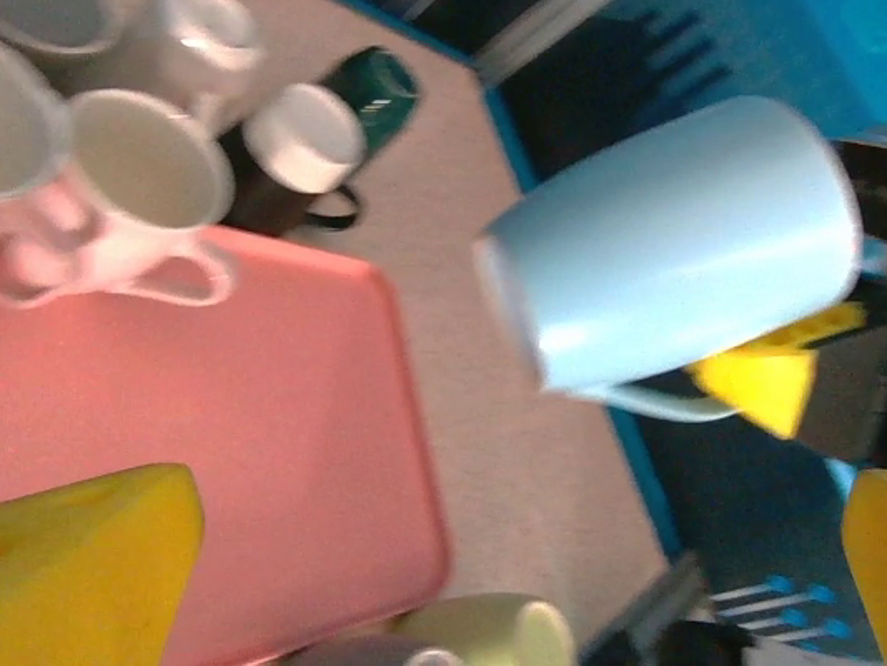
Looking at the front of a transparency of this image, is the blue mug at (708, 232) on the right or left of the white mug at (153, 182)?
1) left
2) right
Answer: 2) right
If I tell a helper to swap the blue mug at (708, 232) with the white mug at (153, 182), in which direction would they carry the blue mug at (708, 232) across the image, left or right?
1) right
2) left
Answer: 2) left
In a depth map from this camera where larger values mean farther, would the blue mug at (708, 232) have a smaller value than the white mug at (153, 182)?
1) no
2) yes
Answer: 2) yes
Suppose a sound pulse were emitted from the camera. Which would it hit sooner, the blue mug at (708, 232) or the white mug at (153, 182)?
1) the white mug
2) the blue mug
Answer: 2) the blue mug
